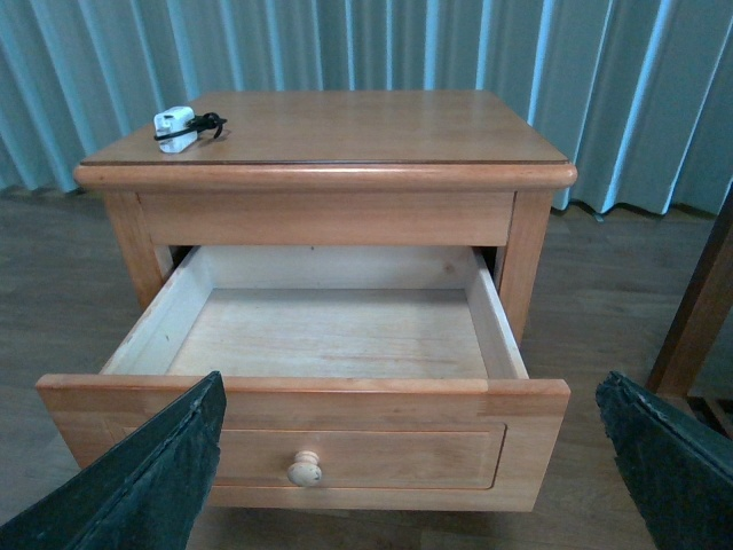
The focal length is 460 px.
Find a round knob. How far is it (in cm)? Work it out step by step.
Position in the image: (304, 472)
Edge pixels: (304, 452), (304, 486)
Apparent size = 486 - 452 = 34 px
Actual size ≈ 2.4 cm
Depth = focal length · actual size / apparent size = 460 · 2.4 / 34 = 32.5 cm
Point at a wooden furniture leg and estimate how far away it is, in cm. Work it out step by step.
Position in the image: (518, 260)
Edge pixels: (497, 259), (536, 267)
Apparent size = √((536 - 497)² + (267 - 259)²) = 40 px
Actual size ≈ 4.3 cm
Depth = focal length · actual size / apparent size = 460 · 4.3 / 40 = 49.5 cm
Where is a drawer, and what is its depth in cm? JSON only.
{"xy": [370, 358], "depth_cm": 49.0}
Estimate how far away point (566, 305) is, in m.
1.07
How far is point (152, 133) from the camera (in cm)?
52.7
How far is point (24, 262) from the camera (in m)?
1.29
